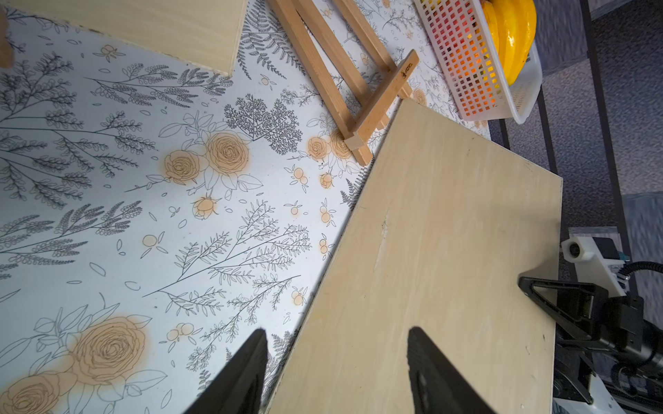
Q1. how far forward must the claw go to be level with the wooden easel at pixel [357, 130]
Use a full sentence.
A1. The remaining forward travel before the fingers are even with the wooden easel at pixel [357, 130] is 24.4 cm.

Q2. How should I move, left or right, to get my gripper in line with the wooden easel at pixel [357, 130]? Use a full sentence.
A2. Relative to the gripper, the wooden easel at pixel [357, 130] is on the right.

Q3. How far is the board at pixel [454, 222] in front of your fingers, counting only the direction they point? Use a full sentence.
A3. Depth-wise, along the approach, the board at pixel [454, 222] lies in front of the fingers by 23.0 cm.

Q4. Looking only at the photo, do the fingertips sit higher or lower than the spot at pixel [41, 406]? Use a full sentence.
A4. In the photo, the fingertips appear higher than the spot at pixel [41, 406].

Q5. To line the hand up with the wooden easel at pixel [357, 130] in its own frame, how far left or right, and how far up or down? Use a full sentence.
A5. The in-plane displacement from the gripper axis to the wooden easel at pixel [357, 130] amounts to 2.9 cm to the right and 3.4 cm up.

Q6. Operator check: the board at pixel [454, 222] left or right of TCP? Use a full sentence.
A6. Measured against the claw, the board at pixel [454, 222] lies right.

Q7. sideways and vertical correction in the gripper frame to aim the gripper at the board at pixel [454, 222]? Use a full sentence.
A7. The in-plane displacement from the gripper axis to the board at pixel [454, 222] amounts to 17.4 cm to the right and 8.5 cm down.

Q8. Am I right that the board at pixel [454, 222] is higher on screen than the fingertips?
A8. Yes.

